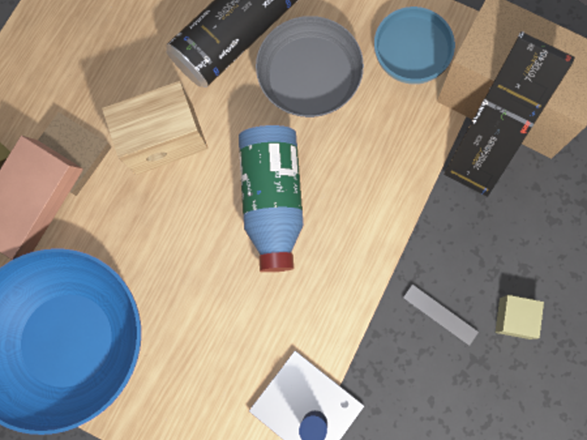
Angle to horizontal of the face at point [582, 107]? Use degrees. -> 0
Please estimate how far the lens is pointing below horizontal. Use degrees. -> 79
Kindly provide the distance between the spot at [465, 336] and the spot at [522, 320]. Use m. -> 0.052
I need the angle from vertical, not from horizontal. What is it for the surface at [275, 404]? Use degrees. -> 90
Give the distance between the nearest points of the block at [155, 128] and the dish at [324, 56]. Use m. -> 0.065
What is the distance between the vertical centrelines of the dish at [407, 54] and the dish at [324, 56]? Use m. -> 0.103
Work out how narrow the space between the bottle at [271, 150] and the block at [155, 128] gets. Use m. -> 0.032
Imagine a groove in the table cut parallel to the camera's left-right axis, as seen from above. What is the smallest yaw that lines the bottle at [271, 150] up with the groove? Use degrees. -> 86
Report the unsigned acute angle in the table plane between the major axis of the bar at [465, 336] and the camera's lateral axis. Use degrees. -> 37
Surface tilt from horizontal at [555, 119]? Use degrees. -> 89
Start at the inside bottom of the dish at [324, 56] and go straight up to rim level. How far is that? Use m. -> 0.023
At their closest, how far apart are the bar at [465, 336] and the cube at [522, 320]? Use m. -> 0.016
